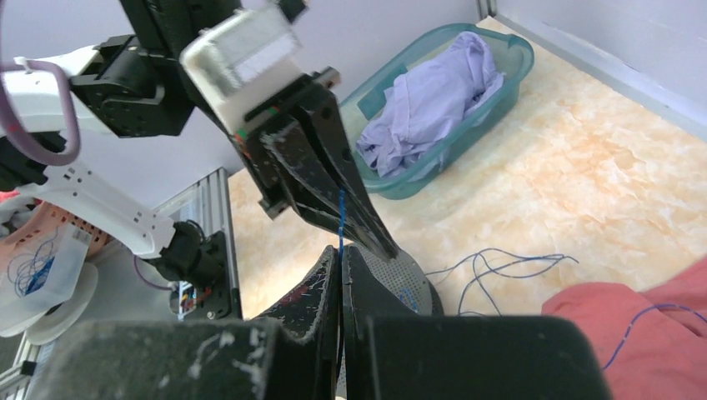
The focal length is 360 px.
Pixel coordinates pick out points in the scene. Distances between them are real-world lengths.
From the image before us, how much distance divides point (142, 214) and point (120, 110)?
0.31 meters

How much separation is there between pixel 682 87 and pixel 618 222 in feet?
0.74

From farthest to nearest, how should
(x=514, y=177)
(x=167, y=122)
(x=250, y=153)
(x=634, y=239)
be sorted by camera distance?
(x=514, y=177) → (x=634, y=239) → (x=167, y=122) → (x=250, y=153)

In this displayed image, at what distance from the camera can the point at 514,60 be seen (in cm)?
58.6

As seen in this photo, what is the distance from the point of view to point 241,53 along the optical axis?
0.527 feet

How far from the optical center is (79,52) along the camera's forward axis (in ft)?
1.00

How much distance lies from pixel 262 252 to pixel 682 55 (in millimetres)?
704

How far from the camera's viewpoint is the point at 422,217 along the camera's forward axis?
22.58 inches

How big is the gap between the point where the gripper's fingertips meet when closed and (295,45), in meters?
0.10

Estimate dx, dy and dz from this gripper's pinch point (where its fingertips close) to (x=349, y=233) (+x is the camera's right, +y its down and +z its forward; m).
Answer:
(0.001, 0.002, 0.114)

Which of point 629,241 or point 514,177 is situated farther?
point 514,177

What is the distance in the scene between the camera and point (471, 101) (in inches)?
24.49

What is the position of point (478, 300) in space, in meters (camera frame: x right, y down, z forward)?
(0.162, 0.127, 0.467)

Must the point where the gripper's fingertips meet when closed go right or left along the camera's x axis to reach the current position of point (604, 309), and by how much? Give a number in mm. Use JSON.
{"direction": "right", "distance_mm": 256}

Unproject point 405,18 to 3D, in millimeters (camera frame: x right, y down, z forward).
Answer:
(114, -404, 789)

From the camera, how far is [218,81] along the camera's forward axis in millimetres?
168

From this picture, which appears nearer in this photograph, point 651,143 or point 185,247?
point 651,143

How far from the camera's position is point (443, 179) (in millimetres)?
596

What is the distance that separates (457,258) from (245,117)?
1.280 feet

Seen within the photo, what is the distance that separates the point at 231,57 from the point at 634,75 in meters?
0.64

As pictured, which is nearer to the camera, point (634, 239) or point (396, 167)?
point (634, 239)

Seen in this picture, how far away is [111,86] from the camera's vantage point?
26.1cm

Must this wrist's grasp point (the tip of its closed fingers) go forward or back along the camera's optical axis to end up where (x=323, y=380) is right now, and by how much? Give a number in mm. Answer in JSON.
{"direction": "back", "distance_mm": 92}

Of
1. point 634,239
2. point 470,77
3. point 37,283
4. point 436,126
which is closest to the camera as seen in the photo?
point 634,239

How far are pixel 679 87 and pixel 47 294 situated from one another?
3.772 ft

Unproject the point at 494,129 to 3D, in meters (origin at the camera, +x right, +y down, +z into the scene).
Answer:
(0.239, -0.123, 0.609)

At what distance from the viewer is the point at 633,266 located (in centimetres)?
41.3
